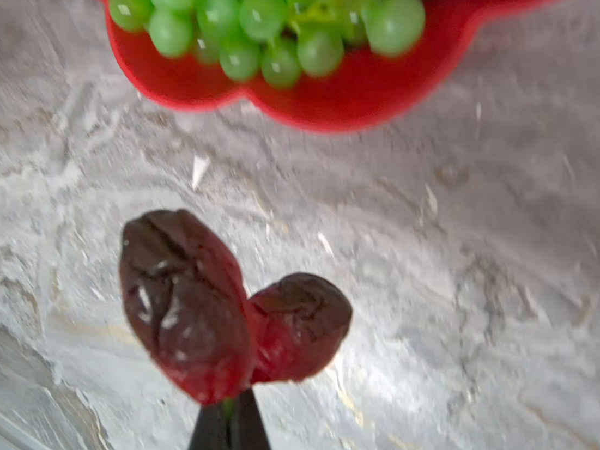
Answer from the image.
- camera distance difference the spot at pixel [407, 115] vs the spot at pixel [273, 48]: 4.3 cm
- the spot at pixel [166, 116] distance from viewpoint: 21.1 cm
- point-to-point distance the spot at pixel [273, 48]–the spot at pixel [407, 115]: 7.7 cm
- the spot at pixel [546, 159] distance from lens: 18.5 cm
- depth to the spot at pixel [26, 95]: 22.6 cm
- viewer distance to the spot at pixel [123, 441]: 24.2 cm
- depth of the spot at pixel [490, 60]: 18.3 cm
